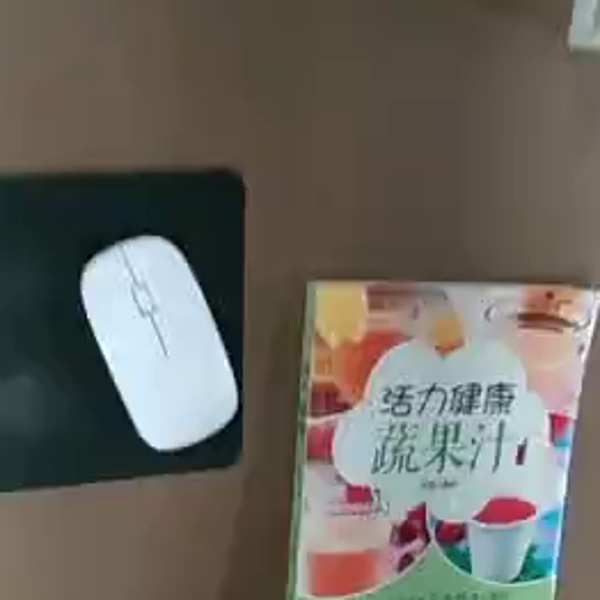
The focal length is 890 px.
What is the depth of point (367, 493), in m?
0.509
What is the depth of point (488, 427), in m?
0.518
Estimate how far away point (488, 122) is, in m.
0.474
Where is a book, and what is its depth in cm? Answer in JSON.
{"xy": [438, 404], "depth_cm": 50.6}
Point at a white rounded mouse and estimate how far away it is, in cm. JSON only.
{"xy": [152, 324], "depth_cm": 43.6}
